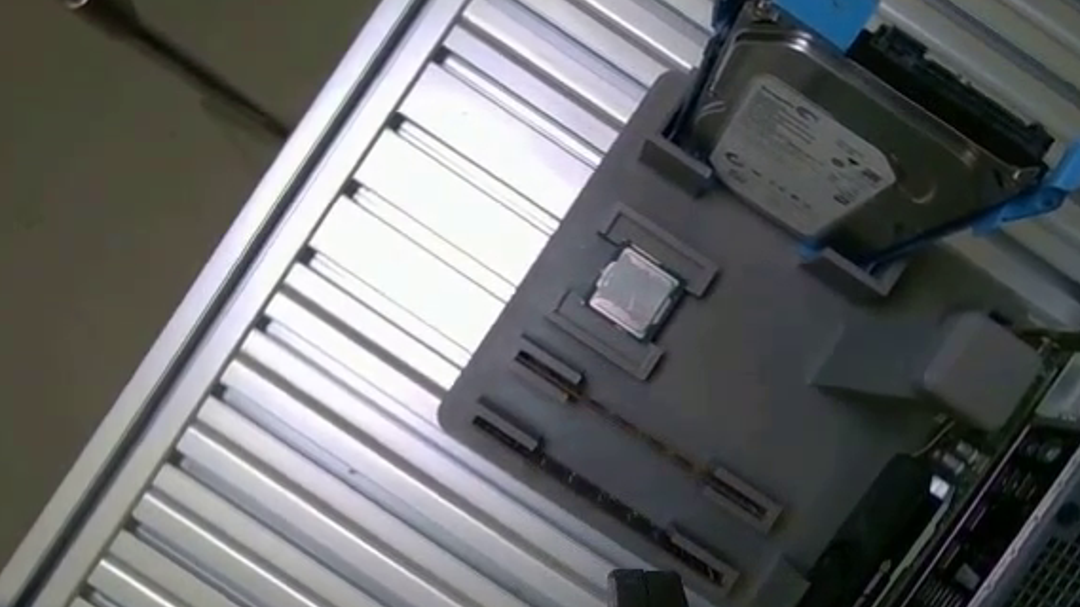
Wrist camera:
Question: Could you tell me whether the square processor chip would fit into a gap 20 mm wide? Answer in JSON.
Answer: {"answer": false}

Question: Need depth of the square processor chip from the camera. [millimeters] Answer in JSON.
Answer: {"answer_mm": 346}

